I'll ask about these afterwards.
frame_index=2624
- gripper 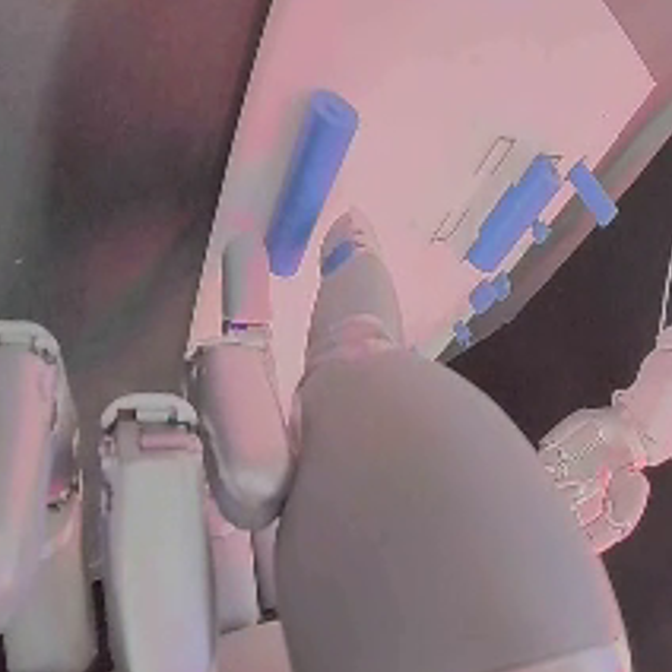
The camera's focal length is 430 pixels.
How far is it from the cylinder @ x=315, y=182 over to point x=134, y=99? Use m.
~0.051 meters.
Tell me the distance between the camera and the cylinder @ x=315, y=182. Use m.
~0.116 meters.
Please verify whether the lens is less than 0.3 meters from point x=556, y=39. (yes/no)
Yes.
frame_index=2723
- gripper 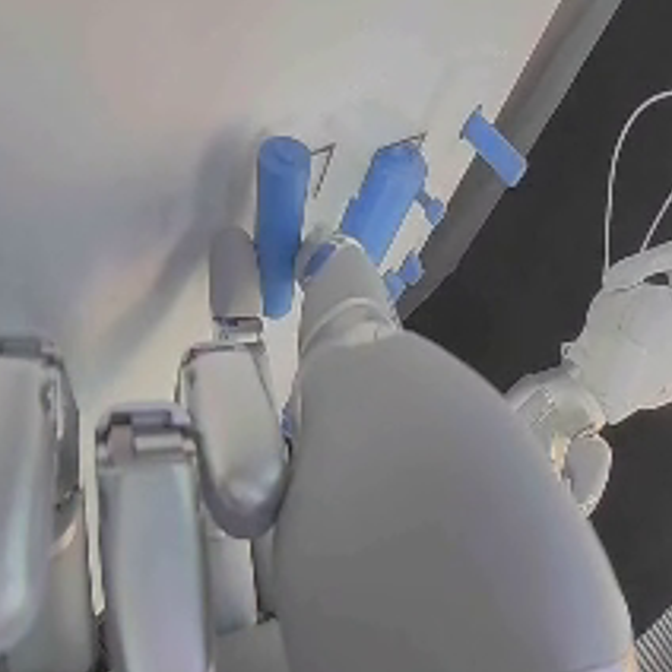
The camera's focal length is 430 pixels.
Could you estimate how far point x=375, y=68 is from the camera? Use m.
~0.142 meters.
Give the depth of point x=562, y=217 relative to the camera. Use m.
~0.711 meters.
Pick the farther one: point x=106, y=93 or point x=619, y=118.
Point x=619, y=118.
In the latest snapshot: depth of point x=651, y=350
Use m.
~0.296 meters.
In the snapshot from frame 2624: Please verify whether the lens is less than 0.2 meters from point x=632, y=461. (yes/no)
No.
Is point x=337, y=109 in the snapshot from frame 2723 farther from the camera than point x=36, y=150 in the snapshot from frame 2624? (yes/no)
Yes.
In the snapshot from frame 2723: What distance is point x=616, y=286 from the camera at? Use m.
~0.341 meters.
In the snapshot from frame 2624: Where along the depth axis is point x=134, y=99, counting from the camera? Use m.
~0.083 meters.
